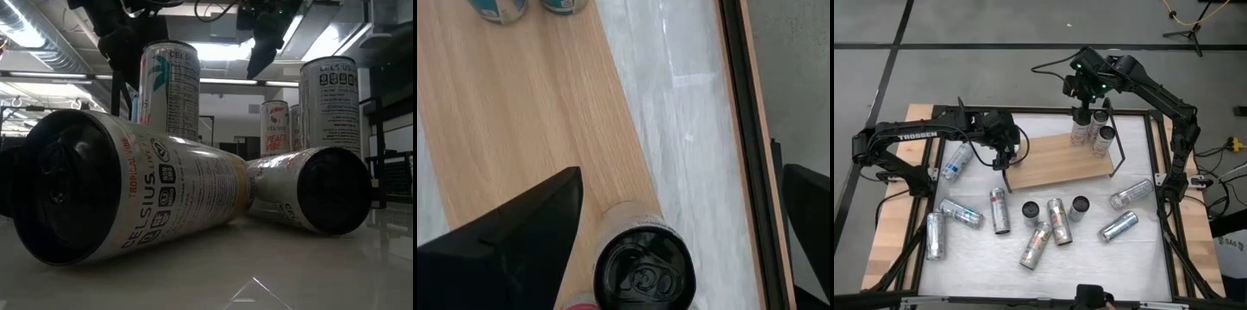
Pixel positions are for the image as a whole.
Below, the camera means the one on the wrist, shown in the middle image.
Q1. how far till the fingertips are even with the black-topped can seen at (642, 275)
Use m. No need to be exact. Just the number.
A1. 0.03

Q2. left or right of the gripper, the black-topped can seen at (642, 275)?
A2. left

